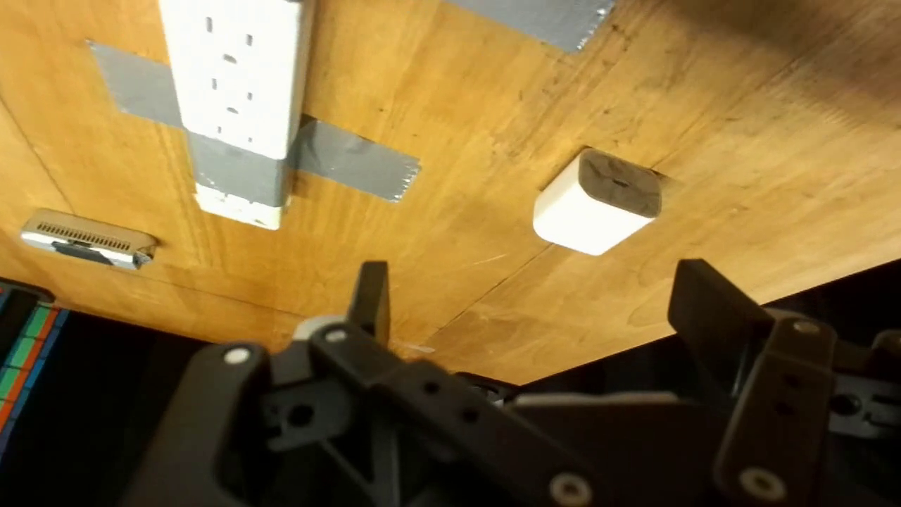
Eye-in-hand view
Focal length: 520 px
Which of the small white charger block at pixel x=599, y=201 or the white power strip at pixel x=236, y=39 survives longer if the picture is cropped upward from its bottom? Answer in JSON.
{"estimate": "the white power strip"}
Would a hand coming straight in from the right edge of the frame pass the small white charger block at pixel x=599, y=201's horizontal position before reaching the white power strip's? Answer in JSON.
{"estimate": "yes"}
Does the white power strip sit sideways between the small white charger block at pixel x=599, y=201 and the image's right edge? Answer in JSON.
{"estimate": "no"}
